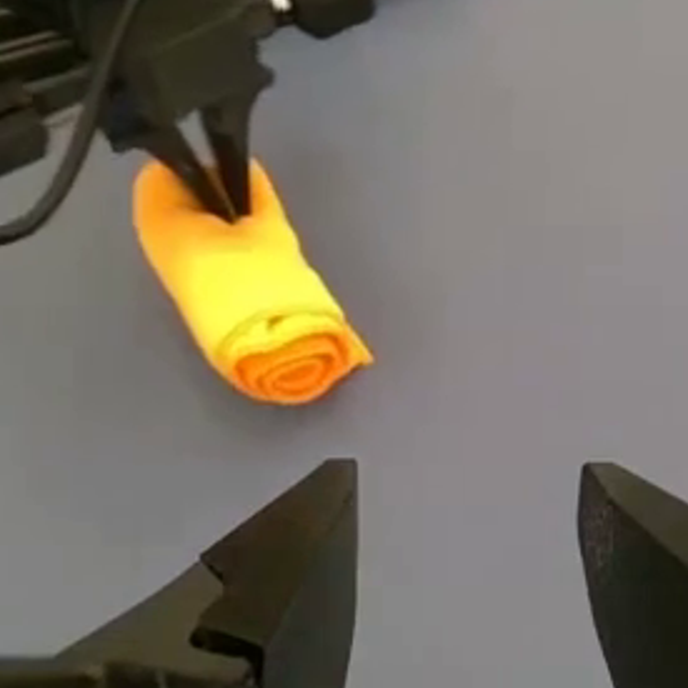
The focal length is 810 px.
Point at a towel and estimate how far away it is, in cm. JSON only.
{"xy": [263, 316], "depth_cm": 34.1}
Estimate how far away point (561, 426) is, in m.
0.349
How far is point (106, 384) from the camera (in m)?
0.385
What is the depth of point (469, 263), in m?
0.415
